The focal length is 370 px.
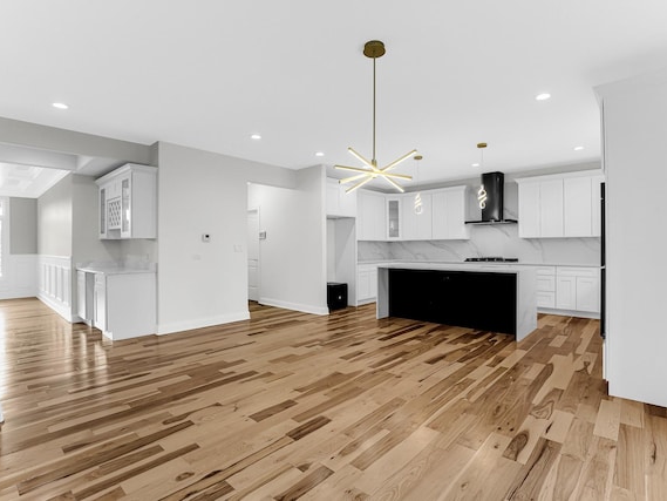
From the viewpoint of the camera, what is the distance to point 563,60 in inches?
112

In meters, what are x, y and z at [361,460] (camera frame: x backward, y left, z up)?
(-2.02, -0.16, -1.15)

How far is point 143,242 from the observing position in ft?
17.6

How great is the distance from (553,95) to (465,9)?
1794mm

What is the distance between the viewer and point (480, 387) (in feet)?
9.88

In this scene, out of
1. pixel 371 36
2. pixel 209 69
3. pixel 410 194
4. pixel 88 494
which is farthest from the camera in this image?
pixel 410 194

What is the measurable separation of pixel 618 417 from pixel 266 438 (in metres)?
2.36

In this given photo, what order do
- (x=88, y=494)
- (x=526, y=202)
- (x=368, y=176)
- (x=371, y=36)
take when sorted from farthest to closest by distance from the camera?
1. (x=526, y=202)
2. (x=368, y=176)
3. (x=371, y=36)
4. (x=88, y=494)

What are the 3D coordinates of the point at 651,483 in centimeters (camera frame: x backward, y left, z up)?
(-178, -155, -114)

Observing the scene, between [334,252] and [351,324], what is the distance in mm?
2428

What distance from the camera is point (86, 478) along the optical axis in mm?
1875

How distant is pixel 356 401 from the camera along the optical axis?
109 inches

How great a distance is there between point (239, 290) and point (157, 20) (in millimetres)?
4146

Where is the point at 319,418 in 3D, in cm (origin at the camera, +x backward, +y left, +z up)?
(-251, 10, -115)

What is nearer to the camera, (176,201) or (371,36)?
(371,36)

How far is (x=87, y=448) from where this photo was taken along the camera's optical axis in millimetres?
2152

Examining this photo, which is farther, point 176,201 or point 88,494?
point 176,201

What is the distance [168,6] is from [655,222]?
3622 mm

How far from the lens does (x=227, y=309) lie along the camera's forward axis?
572 cm

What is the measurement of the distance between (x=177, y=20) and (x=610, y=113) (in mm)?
3221

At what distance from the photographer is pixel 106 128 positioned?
441 centimetres

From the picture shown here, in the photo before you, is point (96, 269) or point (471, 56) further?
point (96, 269)

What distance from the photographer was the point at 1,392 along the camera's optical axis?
3.02 metres
